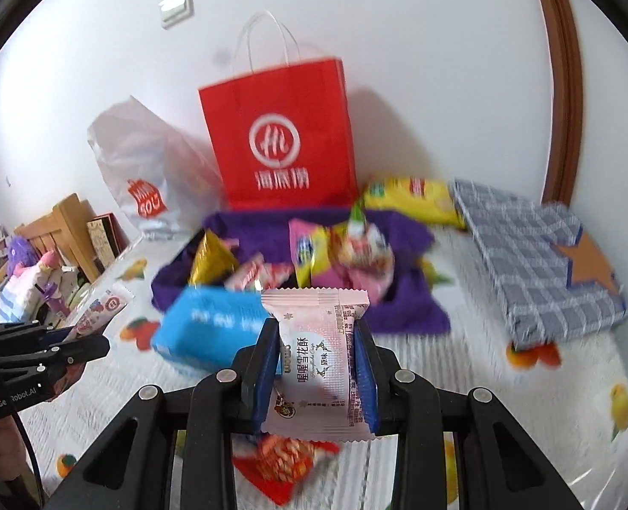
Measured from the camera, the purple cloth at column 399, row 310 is 24.2 centimetres away.
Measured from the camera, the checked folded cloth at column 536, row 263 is 27.1 centimetres away.
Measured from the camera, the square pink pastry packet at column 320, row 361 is 10.1 centimetres away.
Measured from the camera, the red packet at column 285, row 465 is 14.5 centimetres away.
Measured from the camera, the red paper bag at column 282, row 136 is 36.8 centimetres away.
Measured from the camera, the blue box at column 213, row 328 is 21.7 centimetres away.
